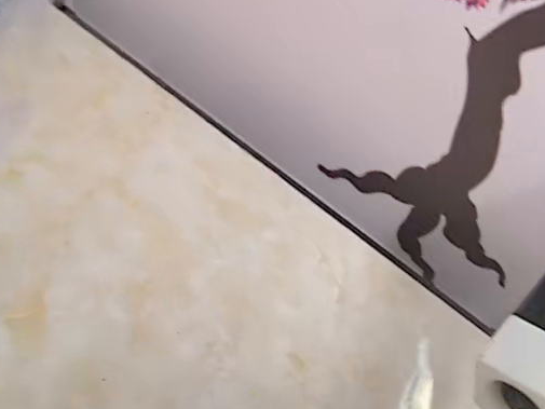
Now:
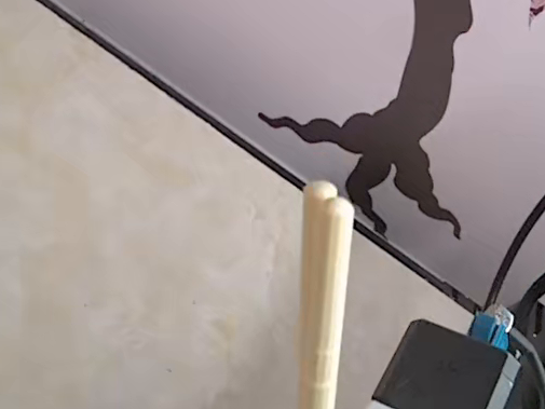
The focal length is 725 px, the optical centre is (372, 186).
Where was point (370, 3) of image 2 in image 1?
[427, 67]
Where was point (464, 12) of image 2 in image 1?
[513, 76]
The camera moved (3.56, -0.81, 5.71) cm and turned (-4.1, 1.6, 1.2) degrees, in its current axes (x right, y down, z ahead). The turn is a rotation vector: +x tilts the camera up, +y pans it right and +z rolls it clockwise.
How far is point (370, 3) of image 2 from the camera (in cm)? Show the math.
Match in image 1: (427, 67)
Lens distortion: small, but non-square pixels can throw off triangulation
Depth by eye ≈ 72.2 cm
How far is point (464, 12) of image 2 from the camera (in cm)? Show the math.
Match in image 1: (513, 76)
Lens distortion: small, but non-square pixels can throw off triangulation
Depth by eye ≈ 70.3 cm
